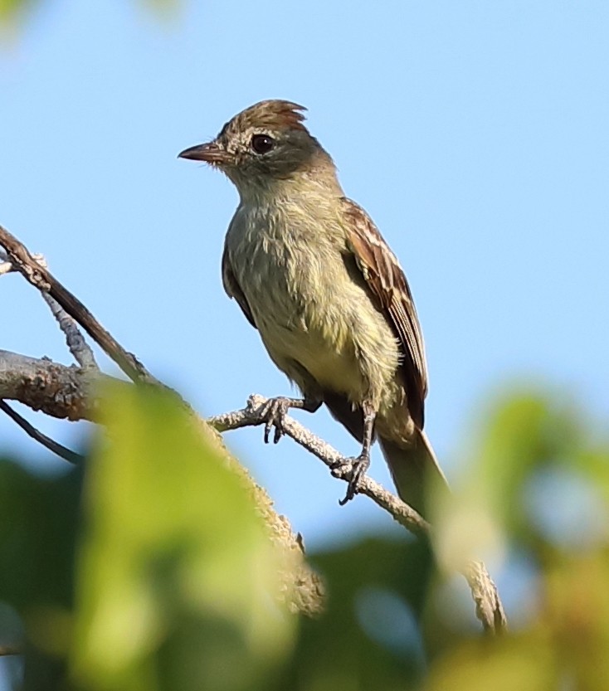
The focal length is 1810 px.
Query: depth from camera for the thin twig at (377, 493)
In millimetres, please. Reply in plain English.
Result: 411 mm or so.
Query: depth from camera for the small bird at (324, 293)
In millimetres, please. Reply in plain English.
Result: 463 mm or so.
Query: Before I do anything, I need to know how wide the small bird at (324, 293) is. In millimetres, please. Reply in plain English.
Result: About 41 mm, judging by the image.
